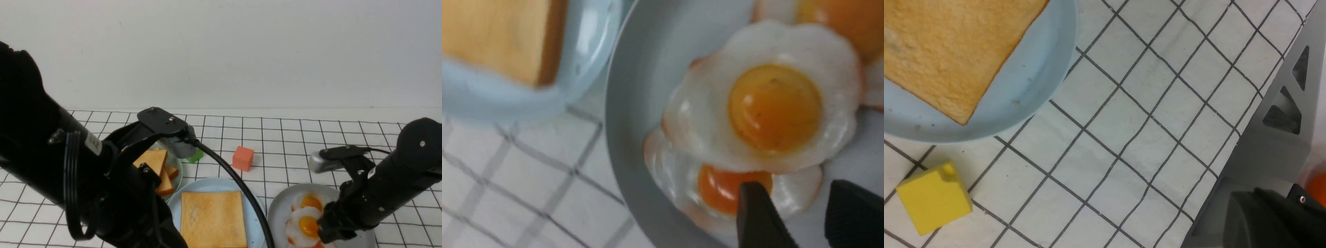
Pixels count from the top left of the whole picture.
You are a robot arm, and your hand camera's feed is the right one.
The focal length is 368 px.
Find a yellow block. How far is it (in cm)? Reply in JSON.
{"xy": [933, 198], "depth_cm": 25.0}
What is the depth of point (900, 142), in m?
0.266
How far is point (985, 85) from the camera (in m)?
0.266
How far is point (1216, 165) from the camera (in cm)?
36.1
